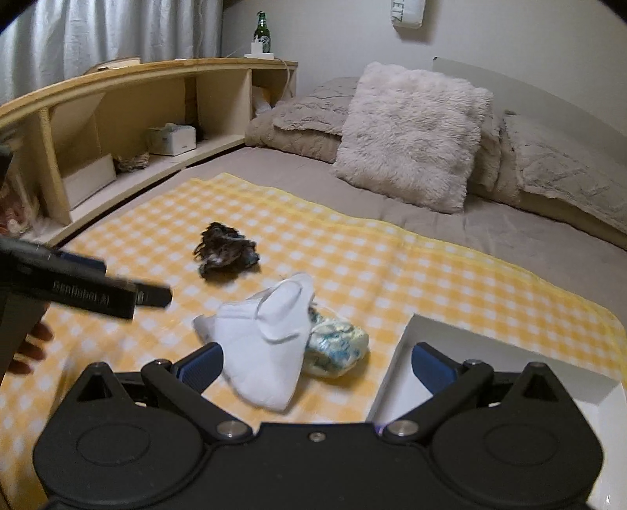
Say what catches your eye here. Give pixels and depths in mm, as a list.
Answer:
- pale patterned soft packet (338, 346): 270 mm
- white tray (505, 353): 265 mm
- white face mask (270, 341): 289 mm
- fluffy pillow (412, 133): 599 mm
- green bottle (262, 35): 911 mm

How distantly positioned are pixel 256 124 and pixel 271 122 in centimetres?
6.3

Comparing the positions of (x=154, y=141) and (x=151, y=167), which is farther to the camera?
(x=154, y=141)

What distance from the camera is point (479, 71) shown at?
2.546 ft

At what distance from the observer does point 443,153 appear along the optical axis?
22.88 inches

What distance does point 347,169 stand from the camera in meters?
0.71

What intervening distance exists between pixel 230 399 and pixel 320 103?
0.83m

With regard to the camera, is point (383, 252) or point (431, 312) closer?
point (431, 312)

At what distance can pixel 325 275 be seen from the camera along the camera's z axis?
0.43 m

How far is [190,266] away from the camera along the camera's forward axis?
40.5 cm

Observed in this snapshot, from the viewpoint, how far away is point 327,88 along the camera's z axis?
826mm

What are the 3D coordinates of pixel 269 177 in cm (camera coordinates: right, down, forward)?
(-12.9, -23.8, 70.0)

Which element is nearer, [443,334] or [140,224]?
[443,334]

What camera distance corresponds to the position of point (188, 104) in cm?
87.2

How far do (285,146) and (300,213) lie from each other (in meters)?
0.40

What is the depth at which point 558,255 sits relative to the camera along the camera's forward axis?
0.51 m

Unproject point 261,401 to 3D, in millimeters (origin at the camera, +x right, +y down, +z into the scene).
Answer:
(-56, 123, 255)

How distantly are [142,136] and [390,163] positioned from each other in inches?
30.25
